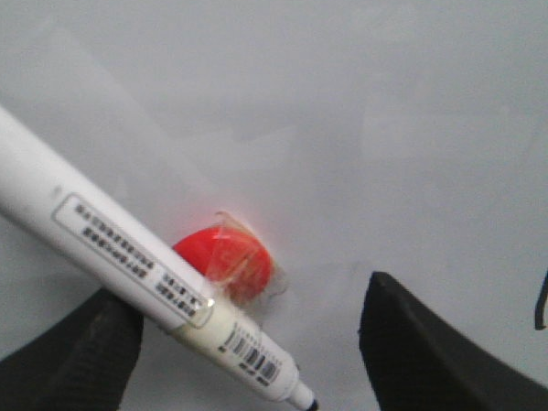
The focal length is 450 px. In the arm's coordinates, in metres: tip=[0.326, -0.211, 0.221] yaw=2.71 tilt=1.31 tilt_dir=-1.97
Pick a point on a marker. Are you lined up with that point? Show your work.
Marker: pixel (12, 172)
Where the gripper would land if lowered vertically: (254, 301)
Gap right in the picture ≈ -0.037 m
Gap up in the picture ≈ -0.015 m, ignoring height (the point only appears above the landing spot because of the viewpoint)
Picture right, in the arm's axes = (cos(yaw), sin(yaw)) = (cos(2.71), sin(2.71)) = (-0.908, 0.418)
Picture up, in the arm's axes = (-sin(yaw), cos(yaw)) = (-0.418, -0.908)
Move = gap right · picture right + gap up · picture up = -0.037 · (-0.908, 0.418) + (-0.015) · (-0.418, -0.908) = (0.040, -0.002) m
Target = tip + move = (0.326, -0.211) + (0.040, -0.002) = (0.366, -0.213) m
Length of the move = √(0.040² + (-0.002)²) = 0.040 m
Lined up (within 0.02 m)? 0.040 ≥ 0.02, so no
